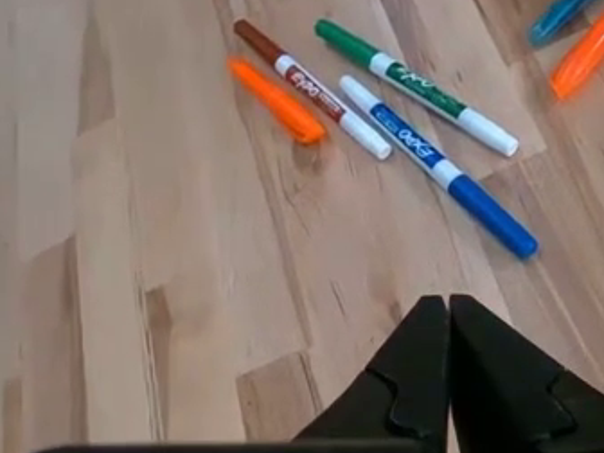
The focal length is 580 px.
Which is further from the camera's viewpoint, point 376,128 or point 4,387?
point 4,387

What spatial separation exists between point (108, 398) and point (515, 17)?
28.1 cm

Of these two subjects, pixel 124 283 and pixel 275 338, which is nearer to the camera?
pixel 275 338

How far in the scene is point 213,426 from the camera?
0.922ft

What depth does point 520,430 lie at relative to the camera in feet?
0.19

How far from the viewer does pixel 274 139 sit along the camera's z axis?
320 millimetres

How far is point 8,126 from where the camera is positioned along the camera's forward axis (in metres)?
0.44

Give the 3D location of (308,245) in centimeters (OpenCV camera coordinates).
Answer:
(0.4, 0.9, 28.8)

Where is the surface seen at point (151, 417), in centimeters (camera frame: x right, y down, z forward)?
(-7.1, 9.3, 29.9)

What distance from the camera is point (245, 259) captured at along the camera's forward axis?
0.995 ft

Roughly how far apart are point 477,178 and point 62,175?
0.870 ft

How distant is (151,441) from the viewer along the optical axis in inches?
11.60

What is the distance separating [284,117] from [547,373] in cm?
25.7

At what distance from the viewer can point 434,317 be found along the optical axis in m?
0.09

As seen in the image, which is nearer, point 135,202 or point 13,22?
point 135,202

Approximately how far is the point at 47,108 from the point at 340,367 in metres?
0.28

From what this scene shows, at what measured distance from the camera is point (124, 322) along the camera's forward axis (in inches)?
12.86

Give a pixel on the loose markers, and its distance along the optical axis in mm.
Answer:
(396, 123), 276 mm
